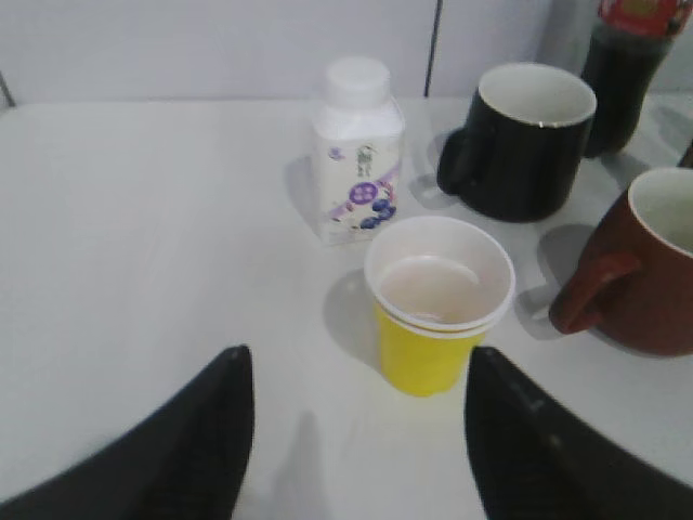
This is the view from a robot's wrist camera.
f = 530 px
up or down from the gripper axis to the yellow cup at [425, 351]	down
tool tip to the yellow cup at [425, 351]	0.139 meters
